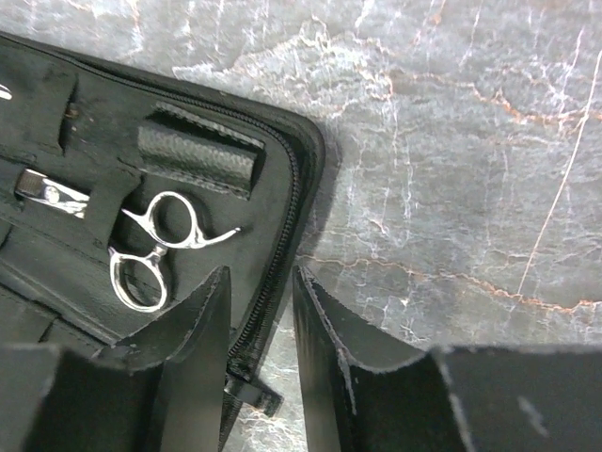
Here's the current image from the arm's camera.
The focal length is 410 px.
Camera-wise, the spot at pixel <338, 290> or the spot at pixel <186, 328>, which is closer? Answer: the spot at pixel <186, 328>
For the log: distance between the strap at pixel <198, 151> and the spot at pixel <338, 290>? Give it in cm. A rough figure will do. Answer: approx. 8 cm
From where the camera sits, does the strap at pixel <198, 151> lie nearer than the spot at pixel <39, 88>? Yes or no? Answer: yes
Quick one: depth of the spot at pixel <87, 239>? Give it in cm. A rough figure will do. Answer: approx. 18 cm
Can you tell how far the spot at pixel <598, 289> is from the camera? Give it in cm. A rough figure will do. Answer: approx. 14 cm
